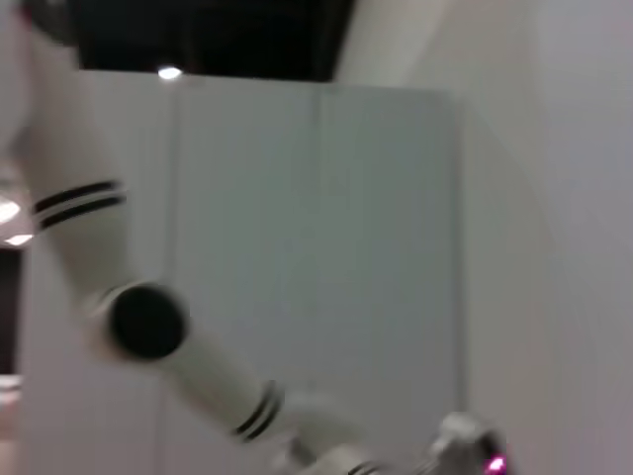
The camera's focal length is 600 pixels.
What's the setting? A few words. Indoors, beside pale walls
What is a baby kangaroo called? A joey
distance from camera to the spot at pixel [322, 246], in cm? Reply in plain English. Roughly 155 cm.
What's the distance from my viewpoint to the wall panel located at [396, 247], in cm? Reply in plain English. Depth: 154 cm.
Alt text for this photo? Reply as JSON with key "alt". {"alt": "Blurry view of a white robot arm with black bands in front of pale panels"}
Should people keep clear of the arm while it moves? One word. Yes
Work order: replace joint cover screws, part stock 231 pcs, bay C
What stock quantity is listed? The listed stock is 231 pcs.
